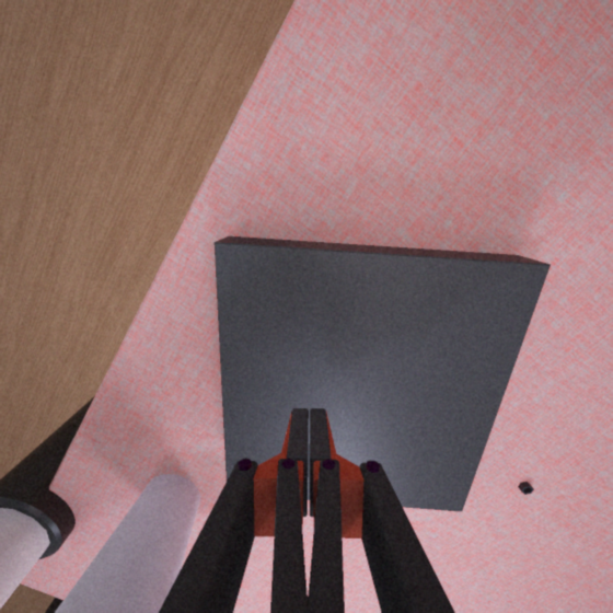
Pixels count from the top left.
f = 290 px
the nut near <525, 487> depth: 25.6 centimeters
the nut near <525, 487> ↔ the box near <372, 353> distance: 21.1 centimeters
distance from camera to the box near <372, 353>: 18.6 centimeters
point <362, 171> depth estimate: 17.8 centimeters
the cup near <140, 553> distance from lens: 20.9 centimeters
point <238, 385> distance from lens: 19.9 centimeters
